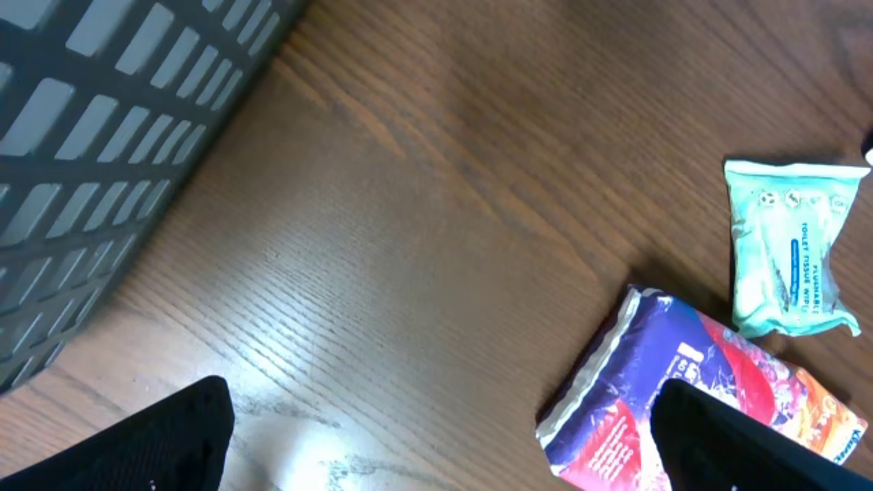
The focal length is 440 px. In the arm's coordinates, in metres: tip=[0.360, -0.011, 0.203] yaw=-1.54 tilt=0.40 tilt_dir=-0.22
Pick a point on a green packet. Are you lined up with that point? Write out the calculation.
Green packet: pixel (793, 198)
Where the gripper would land: (404, 274)
Error right in the image ≈ 0.266 m
Error up in the image ≈ 0.055 m
Image right, in the arm's axes = (cos(yaw), sin(yaw)) = (cos(-1.54), sin(-1.54)) = (0.031, -1.000)
Image up, in the arm's axes = (-sin(yaw), cos(yaw)) = (1.000, 0.031)
Move = error right · image right + error up · image up = 0.266 · (0.031, -1.000) + 0.055 · (1.000, 0.031) = (0.063, -0.264) m
Goal = tip + move = (0.360, -0.011) + (0.063, -0.264) = (0.423, -0.275) m
Distance to move = √(0.063² + (-0.264)²) = 0.271 m
Lined up (within 0.02 m)? 0.271 ≥ 0.02, so no
